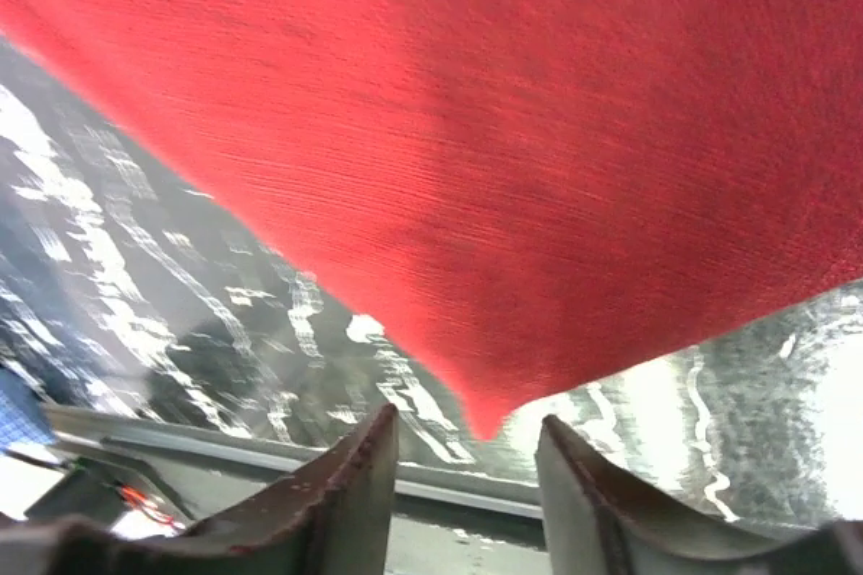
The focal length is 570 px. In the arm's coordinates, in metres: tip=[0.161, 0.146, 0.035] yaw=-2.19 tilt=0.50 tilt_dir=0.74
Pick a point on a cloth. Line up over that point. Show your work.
Cloth: at (560, 188)
Going straight down, the gripper lands at: (497, 370)
Error right in the image ≈ 0.013 m
Error up in the image ≈ 0.062 m
Image right, in the arm's axes = (cos(yaw), sin(yaw)) = (cos(-2.19), sin(-2.19)) = (-0.580, -0.814)
Image up, in the arm's axes = (-sin(yaw), cos(yaw)) = (0.814, -0.580)
Move = error right × image right + error up × image up = 0.013 × (-0.580, -0.814) + 0.062 × (0.814, -0.580) = (0.043, -0.047) m
New position = tip + move = (0.161, 0.146) + (0.043, -0.047) = (0.204, 0.099) m
Length of the move = √(0.043² + (-0.047)²) = 0.064 m
Lined up before the move (within 0.02 m)? 0.064 ≥ 0.02, so no
